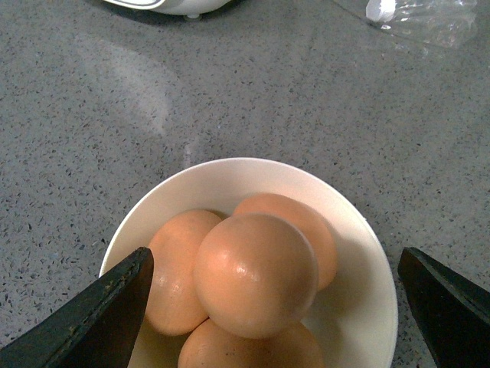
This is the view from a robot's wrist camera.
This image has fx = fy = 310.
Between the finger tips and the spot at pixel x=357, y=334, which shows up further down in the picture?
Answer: the spot at pixel x=357, y=334
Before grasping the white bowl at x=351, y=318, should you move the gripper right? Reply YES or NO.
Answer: YES
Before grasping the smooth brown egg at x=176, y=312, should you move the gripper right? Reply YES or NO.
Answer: NO
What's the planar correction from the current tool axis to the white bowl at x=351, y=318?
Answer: 3.9 cm to the right and 4.7 cm down
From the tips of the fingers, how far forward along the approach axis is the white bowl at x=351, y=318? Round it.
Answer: about 1 centimeter
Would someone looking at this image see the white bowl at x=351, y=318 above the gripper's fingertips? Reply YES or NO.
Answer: NO
